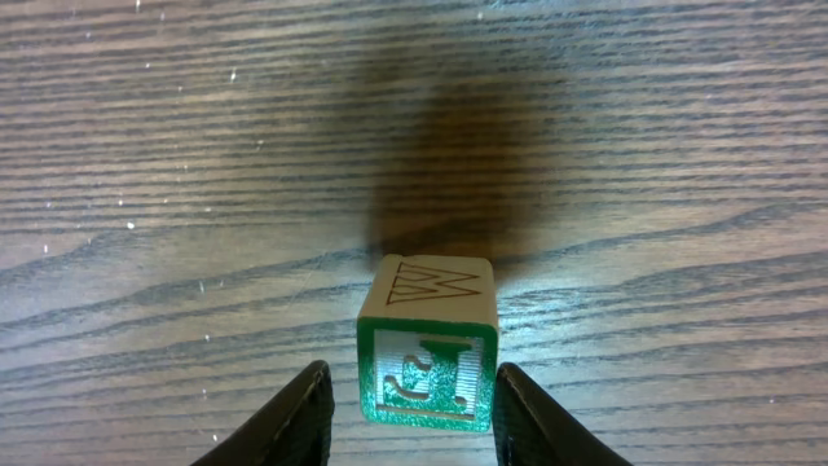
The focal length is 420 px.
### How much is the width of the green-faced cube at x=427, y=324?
The breadth of the green-faced cube at x=427, y=324 is about 1.1 inches.

